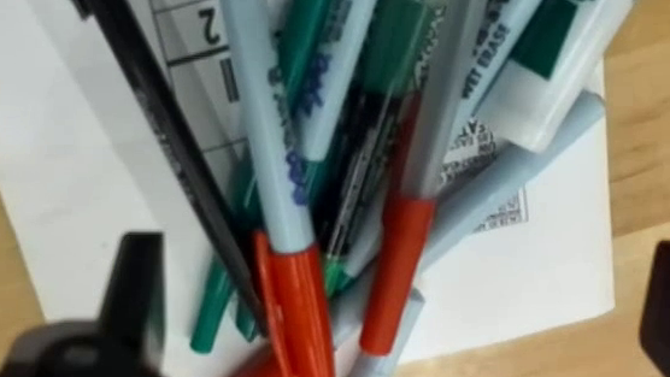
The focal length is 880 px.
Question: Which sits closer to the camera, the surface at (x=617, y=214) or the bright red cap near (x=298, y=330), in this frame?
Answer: bright red cap near (x=298, y=330)

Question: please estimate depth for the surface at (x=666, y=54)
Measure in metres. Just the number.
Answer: 0.240

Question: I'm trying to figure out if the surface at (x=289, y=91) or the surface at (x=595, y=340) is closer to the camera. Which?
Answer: surface at (x=289, y=91)

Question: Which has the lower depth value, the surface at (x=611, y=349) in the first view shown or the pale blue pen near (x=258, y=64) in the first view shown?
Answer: pale blue pen near (x=258, y=64) in the first view shown

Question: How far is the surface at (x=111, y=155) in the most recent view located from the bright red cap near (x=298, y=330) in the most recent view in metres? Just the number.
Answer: 0.061

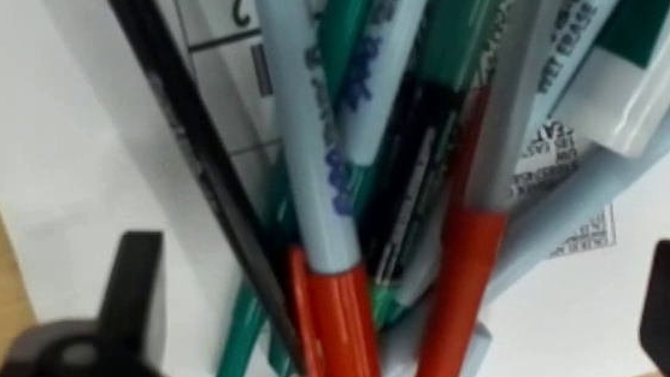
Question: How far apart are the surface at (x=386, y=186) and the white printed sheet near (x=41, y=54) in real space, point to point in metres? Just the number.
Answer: 0.074

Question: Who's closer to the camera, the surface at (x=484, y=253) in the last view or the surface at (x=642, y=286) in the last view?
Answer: surface at (x=484, y=253) in the last view

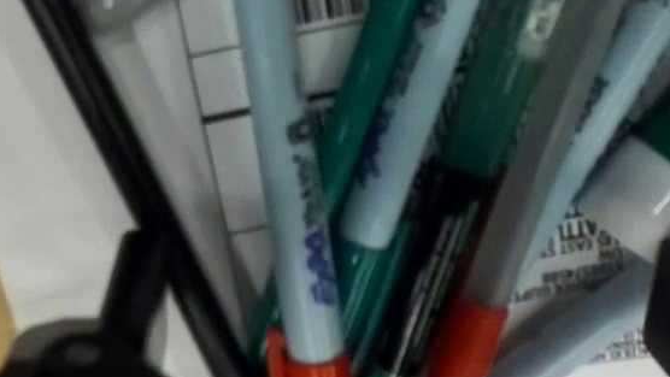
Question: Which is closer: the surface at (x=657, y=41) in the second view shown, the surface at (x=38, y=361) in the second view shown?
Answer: surface at (x=38, y=361) in the second view shown

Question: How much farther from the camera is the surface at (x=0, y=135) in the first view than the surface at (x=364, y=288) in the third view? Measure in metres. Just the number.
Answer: 0.030

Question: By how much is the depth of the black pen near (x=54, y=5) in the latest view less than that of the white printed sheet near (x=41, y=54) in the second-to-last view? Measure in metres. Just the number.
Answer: 0.023

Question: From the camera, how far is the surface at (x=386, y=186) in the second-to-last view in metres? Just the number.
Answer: 0.184

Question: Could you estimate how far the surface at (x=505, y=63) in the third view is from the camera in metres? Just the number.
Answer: 0.160

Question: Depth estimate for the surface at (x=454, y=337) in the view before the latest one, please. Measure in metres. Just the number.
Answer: 0.187

